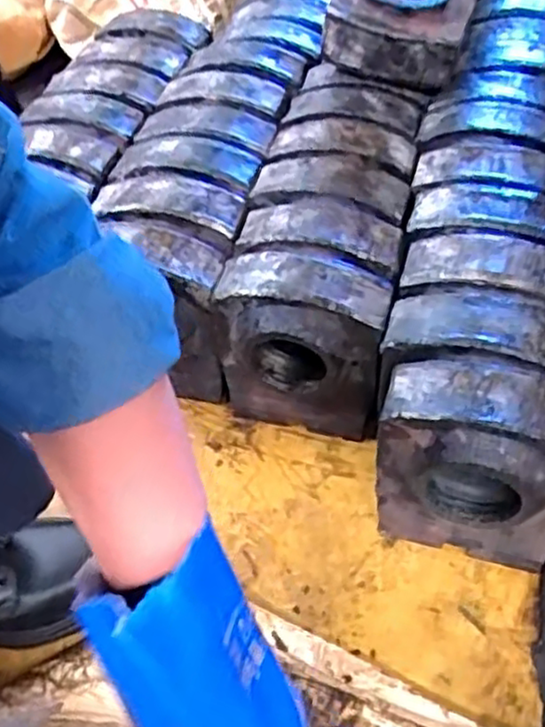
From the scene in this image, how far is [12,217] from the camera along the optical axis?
0.27 m

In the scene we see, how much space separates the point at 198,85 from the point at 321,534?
0.57 meters

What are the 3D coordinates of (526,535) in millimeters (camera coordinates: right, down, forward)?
(204, 138, 562)

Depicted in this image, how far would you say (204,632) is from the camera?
277mm

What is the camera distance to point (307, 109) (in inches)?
31.96

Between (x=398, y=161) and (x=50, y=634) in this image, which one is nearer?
(x=50, y=634)

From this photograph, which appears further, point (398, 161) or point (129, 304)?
point (398, 161)

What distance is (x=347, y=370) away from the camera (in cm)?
61.5

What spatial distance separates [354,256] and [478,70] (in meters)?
0.39

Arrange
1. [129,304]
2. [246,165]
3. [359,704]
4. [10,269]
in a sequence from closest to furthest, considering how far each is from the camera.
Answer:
[10,269], [129,304], [359,704], [246,165]

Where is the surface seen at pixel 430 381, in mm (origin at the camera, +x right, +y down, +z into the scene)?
(118, 13, 527)

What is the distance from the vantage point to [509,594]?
58.7 cm

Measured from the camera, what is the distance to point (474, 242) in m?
0.61

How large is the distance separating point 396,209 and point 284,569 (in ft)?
1.16

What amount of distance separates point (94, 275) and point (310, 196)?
42.0 cm

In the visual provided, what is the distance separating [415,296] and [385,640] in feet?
0.93

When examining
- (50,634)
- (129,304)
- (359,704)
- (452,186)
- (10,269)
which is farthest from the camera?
(452,186)

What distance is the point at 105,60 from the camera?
96.3cm

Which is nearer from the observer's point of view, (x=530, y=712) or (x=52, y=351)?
(x=52, y=351)

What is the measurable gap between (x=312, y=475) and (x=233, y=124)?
0.41 metres

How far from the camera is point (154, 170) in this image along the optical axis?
0.73m

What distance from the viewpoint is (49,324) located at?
0.28 metres

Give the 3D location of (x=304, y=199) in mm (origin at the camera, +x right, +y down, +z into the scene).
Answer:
(31, -159, 679)
